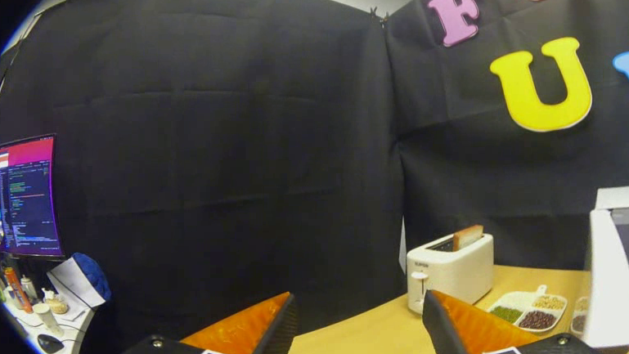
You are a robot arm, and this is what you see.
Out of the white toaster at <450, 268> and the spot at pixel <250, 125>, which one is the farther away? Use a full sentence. Between the spot at pixel <250, 125> and the white toaster at <450, 268>, the one that lies farther from the camera is the spot at pixel <250, 125>.
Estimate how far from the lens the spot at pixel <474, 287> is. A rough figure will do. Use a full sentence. By my estimate, the spot at pixel <474, 287> is 0.43 metres from the camera.
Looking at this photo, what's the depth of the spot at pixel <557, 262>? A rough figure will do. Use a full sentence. Relative to the camera, the spot at pixel <557, 262> sits at a depth of 0.46 metres.
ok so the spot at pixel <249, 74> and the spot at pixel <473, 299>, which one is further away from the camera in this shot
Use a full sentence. Looking at the spot at pixel <249, 74> and the spot at pixel <473, 299>, the one further back is the spot at pixel <249, 74>.
